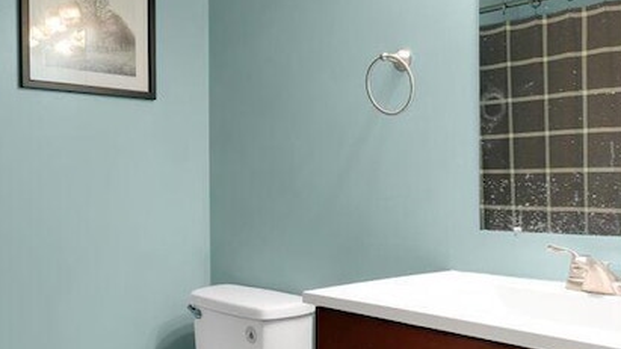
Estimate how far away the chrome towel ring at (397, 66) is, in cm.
170.2
